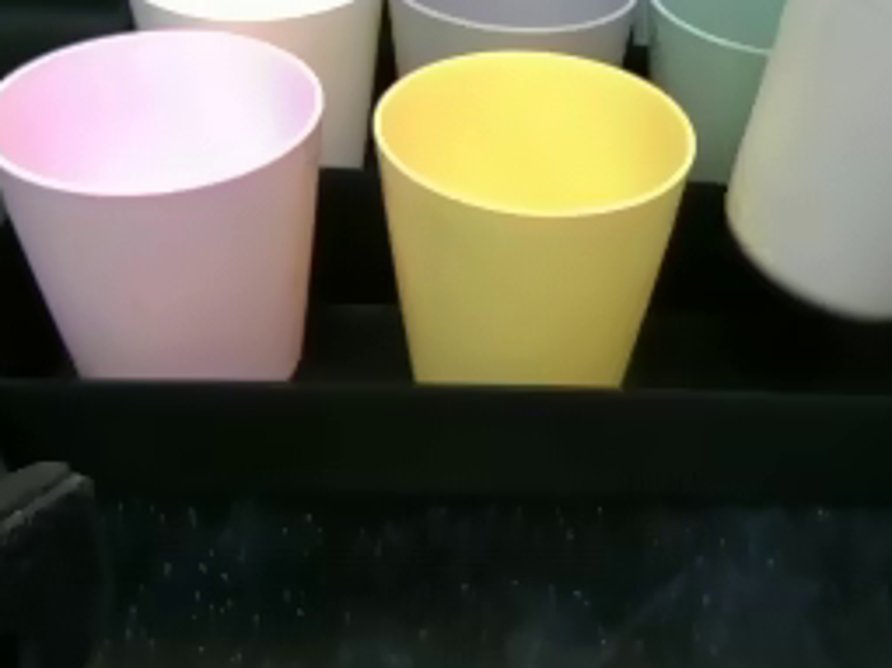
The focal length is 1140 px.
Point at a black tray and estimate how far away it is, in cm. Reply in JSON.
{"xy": [788, 403], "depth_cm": 26.4}
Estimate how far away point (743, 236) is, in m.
0.274
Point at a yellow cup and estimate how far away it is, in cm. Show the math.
Pixel: (540, 148)
Opposite edges: (529, 384), (537, 52)
Size in pixels = √((537 − 529)² + (384 − 52)²) = 332 px
Physical size ≈ 8.5 cm
Distance from the camera = focal length × physical size ÷ size in pixels = 1140 × 8.5 ÷ 332 = 29.2 cm
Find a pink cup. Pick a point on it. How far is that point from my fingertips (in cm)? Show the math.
Where the fingertips would meet: pixel (584, 628), depth ≈ 9.6 cm
Pink cup: pixel (152, 131), depth ≈ 28.6 cm
Forward = object depth − fingertip depth = 28.6 − 9.6 = 19.0 cm
Right of the fingertips ≈ -10.9 cm
Down from the fingertips ≈ -5.5 cm
Straight-line distance = √(forward² + right² + down²) = √(19.0² + (-10.9)² + (-5.5)²) = 22.6 cm
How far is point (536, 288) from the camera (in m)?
0.253
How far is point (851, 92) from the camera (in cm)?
23.3
